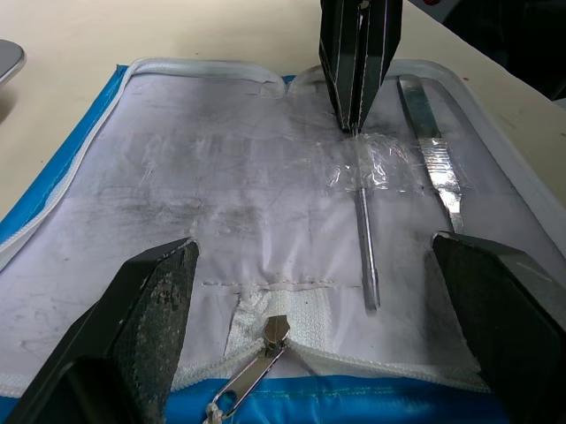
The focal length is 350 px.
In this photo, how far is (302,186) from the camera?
123mm

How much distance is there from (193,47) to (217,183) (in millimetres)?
156

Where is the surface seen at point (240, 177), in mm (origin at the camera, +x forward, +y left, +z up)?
(128, 16, 13)

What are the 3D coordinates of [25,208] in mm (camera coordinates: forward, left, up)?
(116, 88, 1)

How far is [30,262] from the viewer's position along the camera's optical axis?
0.348 ft

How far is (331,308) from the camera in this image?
0.299 ft

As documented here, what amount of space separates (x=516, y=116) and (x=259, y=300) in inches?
5.56

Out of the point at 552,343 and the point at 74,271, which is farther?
the point at 74,271

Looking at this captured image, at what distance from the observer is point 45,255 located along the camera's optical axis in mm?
108

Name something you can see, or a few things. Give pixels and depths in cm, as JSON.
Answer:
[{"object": "thin probe", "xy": [367, 231], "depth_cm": 10.8}]

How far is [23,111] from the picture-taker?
7.31 inches

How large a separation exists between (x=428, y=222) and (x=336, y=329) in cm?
4.7

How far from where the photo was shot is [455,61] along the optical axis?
0.641 ft

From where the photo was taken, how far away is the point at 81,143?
0.146 meters

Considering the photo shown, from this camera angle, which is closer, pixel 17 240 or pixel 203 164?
pixel 17 240

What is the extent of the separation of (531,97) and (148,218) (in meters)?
0.181

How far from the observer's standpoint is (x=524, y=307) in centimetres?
6.2

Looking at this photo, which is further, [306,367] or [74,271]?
[74,271]
